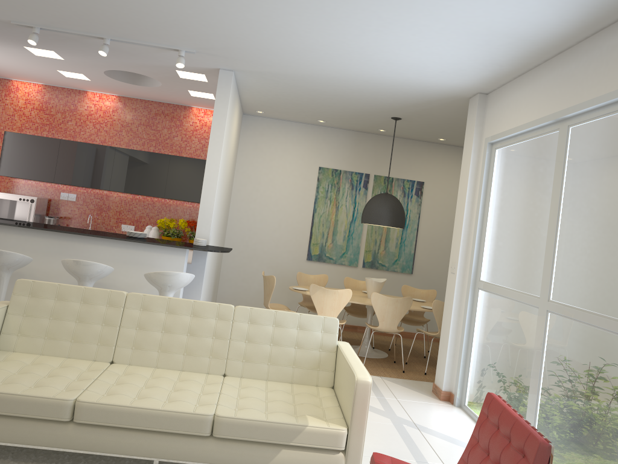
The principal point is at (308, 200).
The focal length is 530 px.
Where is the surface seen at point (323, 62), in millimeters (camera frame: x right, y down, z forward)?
(146, -1364, 5290)

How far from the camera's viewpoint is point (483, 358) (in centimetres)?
496

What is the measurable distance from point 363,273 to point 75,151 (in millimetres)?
4780

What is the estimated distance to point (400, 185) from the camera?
8.64 metres

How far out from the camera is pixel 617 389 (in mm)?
3135

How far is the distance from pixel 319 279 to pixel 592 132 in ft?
15.7

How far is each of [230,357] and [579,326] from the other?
2.40m

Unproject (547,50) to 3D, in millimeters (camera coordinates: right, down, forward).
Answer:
(1873, -1179, 4203)

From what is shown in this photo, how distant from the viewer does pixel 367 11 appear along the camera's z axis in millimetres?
3923

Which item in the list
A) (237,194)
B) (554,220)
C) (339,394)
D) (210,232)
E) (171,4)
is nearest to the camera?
(339,394)

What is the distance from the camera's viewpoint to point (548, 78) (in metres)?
4.34

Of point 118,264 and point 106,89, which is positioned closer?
point 118,264

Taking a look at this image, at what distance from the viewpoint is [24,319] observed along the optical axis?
3.74 m

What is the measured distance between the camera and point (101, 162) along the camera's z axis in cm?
796

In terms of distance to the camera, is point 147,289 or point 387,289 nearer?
point 147,289

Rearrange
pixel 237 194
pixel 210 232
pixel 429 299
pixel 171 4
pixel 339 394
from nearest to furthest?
1. pixel 339 394
2. pixel 171 4
3. pixel 210 232
4. pixel 429 299
5. pixel 237 194

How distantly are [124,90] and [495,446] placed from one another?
7080mm

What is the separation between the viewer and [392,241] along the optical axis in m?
8.60

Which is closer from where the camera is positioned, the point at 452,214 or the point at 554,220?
the point at 554,220

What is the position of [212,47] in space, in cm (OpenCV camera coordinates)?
(-95, -151, 529)

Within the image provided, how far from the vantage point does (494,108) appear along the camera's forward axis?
17.6 ft

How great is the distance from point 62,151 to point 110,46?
9.16 feet

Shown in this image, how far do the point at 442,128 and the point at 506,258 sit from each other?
3199 mm
